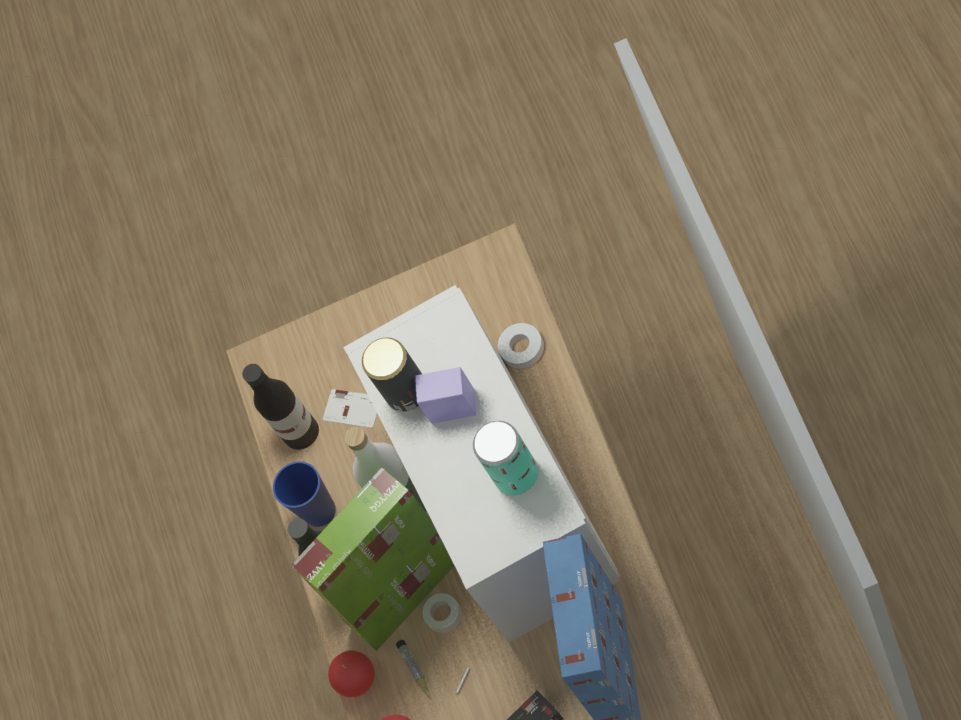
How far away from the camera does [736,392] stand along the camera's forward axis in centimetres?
451.7

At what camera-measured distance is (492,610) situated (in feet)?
11.278

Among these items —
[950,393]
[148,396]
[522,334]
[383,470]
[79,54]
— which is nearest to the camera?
[383,470]

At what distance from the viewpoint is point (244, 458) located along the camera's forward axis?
15.502 ft

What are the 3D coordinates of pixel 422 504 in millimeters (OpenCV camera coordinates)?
(-87, 217, 3613)

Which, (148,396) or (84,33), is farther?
(84,33)

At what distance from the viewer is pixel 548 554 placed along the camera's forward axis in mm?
3285

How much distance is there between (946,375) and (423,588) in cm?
129.3

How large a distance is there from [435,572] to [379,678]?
0.178 metres

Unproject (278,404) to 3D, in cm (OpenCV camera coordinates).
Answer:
(-30.6, 6.7, 364.7)

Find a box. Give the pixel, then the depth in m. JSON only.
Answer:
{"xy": [445, 395], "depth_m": 3.390}

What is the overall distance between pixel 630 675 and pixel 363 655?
402mm

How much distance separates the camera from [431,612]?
141.49 inches

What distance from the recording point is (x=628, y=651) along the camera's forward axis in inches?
137.01

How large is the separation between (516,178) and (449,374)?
4.874ft

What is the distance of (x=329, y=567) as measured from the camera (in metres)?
3.363

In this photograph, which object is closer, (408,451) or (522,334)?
(408,451)

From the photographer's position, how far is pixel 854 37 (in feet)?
15.652
